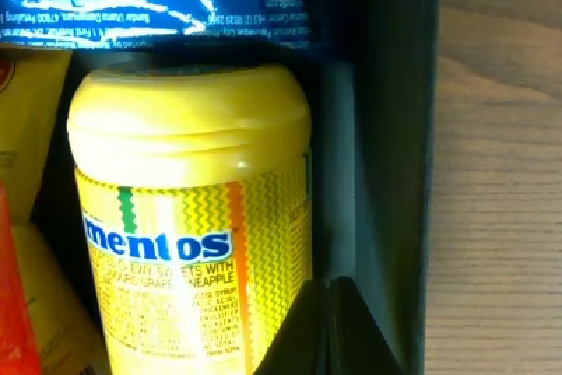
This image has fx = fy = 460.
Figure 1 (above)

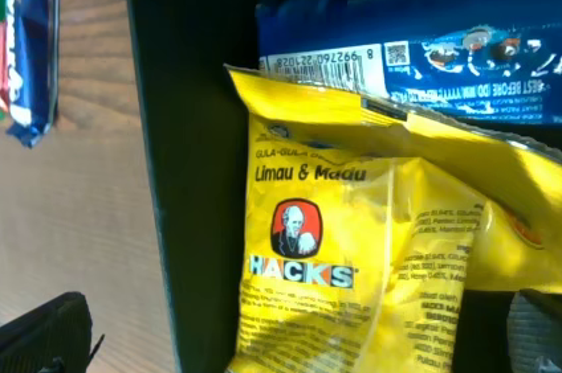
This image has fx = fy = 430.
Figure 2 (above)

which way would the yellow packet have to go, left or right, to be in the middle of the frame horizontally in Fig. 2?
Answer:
Left.
